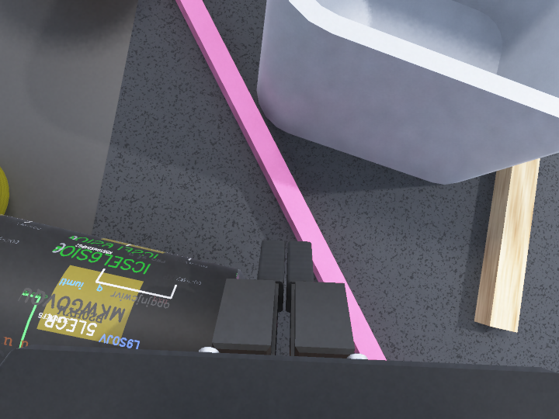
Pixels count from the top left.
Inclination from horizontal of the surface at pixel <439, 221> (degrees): 0 degrees
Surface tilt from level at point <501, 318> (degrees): 0 degrees
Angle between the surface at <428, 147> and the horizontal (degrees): 90 degrees
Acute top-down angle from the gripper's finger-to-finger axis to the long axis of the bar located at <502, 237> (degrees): 79 degrees
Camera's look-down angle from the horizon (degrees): 81 degrees
